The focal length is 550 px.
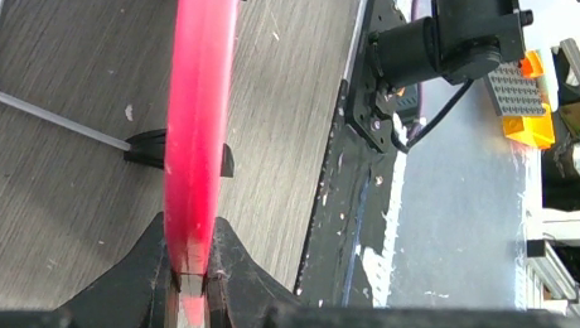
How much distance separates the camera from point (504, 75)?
3.031ft

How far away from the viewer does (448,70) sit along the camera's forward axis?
0.54 meters

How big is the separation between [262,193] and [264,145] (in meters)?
0.04

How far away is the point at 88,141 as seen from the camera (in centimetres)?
29.9

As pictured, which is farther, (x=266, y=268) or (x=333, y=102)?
(x=333, y=102)

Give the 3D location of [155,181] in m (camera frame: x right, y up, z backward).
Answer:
(-0.085, -0.011, -0.336)

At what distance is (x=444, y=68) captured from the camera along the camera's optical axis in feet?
1.78

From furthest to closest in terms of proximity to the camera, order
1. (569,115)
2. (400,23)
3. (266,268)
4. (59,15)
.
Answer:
(569,115)
(400,23)
(266,268)
(59,15)

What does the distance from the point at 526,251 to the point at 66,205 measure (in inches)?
32.30

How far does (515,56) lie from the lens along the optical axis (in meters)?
0.52

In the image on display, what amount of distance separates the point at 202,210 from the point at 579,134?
4.71 metres

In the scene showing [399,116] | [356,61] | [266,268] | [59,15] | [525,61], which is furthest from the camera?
[525,61]

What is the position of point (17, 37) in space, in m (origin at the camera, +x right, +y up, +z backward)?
(-0.146, 0.068, -0.272)

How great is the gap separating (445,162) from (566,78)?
96.7cm

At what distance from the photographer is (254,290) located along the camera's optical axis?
9.1 cm

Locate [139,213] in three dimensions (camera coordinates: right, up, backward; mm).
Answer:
(-92, -30, -322)

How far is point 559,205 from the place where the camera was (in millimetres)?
4138

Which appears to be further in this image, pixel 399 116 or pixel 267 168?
pixel 399 116

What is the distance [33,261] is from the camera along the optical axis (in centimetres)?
26.0

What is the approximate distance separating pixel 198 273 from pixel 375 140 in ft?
1.55

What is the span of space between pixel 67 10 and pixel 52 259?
14.4 centimetres

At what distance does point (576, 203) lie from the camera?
409.5cm

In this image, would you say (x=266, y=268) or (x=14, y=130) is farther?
(x=266, y=268)
